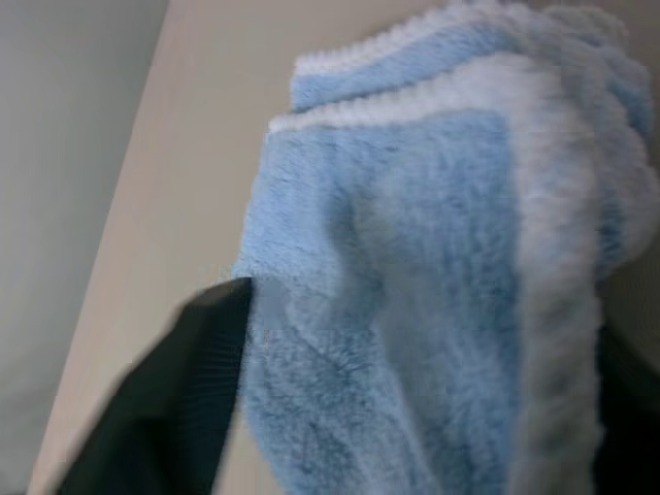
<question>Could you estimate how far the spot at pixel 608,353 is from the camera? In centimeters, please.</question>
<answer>Its depth is about 6.9 cm.</answer>
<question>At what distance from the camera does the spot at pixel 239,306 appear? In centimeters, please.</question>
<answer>Somewhere near 9.0 cm.</answer>
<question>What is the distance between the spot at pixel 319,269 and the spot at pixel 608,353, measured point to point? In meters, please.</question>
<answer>0.068 m or so.</answer>
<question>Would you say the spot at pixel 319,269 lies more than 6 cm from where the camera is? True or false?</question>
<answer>true</answer>
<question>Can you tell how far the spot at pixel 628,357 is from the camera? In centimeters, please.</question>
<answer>That's 6.7 cm.</answer>
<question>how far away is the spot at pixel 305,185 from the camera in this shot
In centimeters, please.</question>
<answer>Close to 11.9 cm.</answer>
